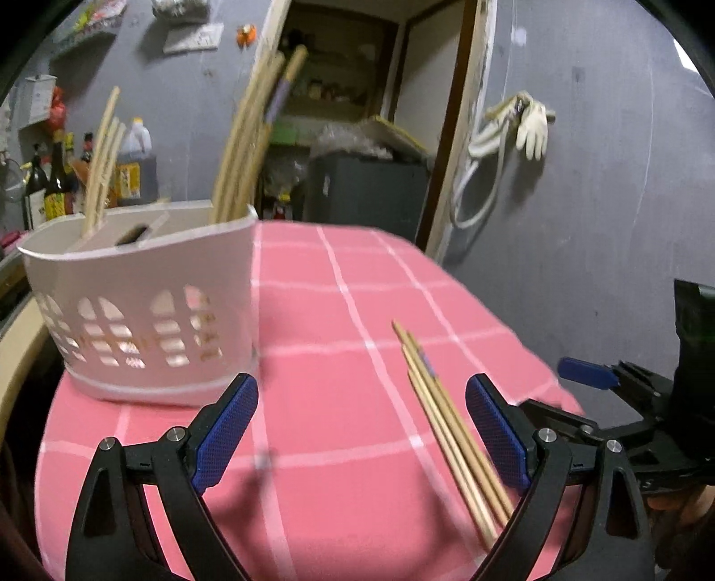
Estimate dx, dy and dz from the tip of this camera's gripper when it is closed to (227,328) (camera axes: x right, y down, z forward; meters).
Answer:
(-0.079, -0.019, 0.021)

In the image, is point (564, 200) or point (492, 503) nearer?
point (492, 503)

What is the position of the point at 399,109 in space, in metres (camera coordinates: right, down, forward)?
(0.277, -1.313, 1.524)

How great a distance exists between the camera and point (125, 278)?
9.8 cm

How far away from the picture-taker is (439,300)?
0.353 m

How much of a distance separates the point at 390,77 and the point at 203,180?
168.5cm

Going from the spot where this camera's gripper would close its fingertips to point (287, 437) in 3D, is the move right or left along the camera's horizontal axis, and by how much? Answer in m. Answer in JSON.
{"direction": "left", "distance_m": 0.047}

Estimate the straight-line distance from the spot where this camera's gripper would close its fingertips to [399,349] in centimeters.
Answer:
13.5

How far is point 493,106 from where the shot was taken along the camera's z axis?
0.728m

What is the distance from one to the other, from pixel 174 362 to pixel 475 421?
16.7cm

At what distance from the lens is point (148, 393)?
140 millimetres

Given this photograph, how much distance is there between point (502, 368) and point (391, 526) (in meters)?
0.201

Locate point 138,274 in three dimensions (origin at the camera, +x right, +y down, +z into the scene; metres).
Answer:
(-0.107, -0.013, 0.101)

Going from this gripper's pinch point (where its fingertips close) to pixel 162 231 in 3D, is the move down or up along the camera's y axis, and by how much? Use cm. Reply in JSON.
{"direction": "up", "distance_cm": 8.3}

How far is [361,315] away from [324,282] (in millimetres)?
70

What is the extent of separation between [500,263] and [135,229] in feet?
3.203

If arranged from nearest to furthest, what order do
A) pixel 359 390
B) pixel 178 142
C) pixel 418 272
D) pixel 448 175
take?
pixel 359 390
pixel 418 272
pixel 178 142
pixel 448 175

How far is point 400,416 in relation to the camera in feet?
0.635

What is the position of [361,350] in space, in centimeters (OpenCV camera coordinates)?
(0.2, 4.5, 25.0)

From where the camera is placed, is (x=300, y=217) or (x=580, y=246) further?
(x=300, y=217)

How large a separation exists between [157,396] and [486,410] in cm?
19.6

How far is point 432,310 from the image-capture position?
13.03 inches

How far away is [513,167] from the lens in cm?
75.2

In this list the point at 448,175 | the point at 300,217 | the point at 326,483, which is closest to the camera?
the point at 326,483

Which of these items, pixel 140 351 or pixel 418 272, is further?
pixel 418 272

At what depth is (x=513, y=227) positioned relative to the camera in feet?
2.603

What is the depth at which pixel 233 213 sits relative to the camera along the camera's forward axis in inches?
5.66
